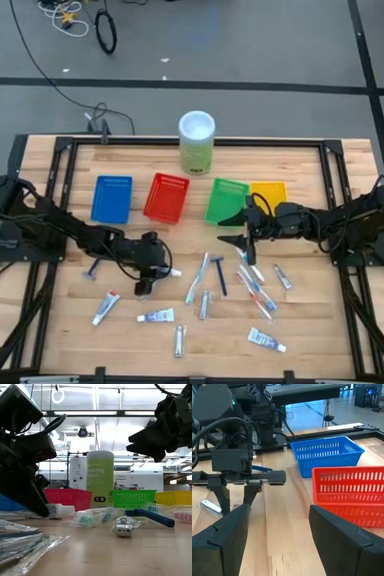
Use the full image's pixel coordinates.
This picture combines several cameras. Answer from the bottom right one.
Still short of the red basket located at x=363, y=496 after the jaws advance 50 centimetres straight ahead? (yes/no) No
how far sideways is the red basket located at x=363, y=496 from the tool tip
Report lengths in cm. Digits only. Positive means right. +17.8
